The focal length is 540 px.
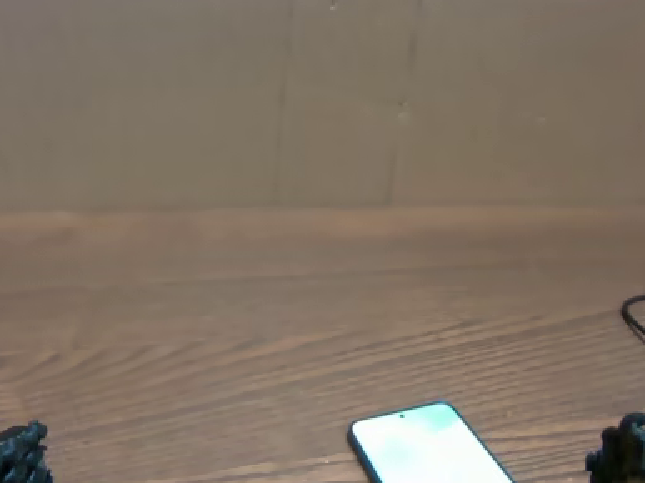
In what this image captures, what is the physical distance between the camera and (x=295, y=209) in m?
0.64

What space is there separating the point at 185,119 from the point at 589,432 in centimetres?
46.4

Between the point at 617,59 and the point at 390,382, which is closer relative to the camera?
the point at 390,382

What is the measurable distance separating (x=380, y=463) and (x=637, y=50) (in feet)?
2.13

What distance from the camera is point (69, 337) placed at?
0.38 meters

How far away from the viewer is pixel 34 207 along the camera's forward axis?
56.3cm

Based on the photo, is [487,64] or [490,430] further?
[487,64]

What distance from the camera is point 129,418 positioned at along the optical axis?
322mm

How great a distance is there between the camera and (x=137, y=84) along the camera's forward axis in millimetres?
546

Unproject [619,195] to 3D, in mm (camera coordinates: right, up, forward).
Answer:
(428, 66, 795)

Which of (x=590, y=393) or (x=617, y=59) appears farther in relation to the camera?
(x=617, y=59)

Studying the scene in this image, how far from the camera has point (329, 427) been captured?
33.6cm

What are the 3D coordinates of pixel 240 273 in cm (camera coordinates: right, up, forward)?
(-7.5, -3.0, 49.2)

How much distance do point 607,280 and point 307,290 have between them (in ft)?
1.04

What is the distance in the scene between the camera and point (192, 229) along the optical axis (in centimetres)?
56.6

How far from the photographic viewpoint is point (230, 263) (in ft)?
1.66

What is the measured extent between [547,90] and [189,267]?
0.49m

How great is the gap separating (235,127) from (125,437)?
0.37m

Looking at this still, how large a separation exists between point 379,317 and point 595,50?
1.556ft

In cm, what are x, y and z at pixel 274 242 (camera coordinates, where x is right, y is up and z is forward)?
(-5.0, -0.1, 55.8)

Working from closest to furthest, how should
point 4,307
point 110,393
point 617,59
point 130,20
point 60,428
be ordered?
point 60,428, point 110,393, point 4,307, point 130,20, point 617,59

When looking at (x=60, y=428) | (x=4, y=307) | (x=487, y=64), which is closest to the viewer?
(x=60, y=428)

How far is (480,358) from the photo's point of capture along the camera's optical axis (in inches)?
16.42
